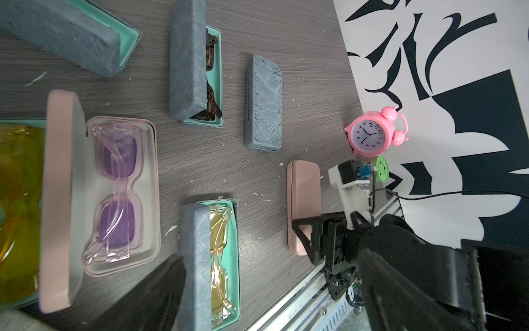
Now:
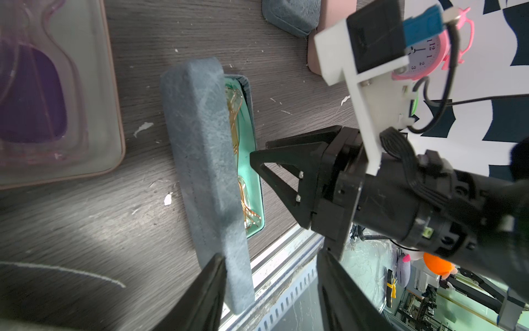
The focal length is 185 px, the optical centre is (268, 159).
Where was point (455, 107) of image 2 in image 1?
[427, 167]
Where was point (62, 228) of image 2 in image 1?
hidden
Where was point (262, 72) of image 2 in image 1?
[246, 178]
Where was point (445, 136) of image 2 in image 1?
[430, 192]
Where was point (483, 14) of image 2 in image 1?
[419, 100]
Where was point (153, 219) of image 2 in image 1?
hidden
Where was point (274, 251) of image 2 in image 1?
[269, 320]
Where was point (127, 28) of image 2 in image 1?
[167, 177]
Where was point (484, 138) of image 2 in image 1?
[463, 192]
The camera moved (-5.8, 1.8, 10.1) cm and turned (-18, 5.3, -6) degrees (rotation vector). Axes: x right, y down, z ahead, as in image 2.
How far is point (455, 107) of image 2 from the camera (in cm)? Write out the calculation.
Match in image 1: (427, 167)
Lens distortion: small
Without the rotation = (427, 167) rotated by (18, -5.3, 6) degrees = (404, 125)
Shift in x = 404 - 455 = -51 px
Pixels from centre = 404 - 268 = 136 px
Depth = (focal length * move right - pixels from centre * move ahead) / shift = (185 * (-5.8) - 136 * 10.1) / (-51) = (-1073 - 1373.6) / (-51) = -2446.6 / (-51) = 48.0 cm
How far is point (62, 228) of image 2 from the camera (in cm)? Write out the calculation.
Match in image 1: hidden, so can't triangulate
Depth by eye ~ 12.5 cm
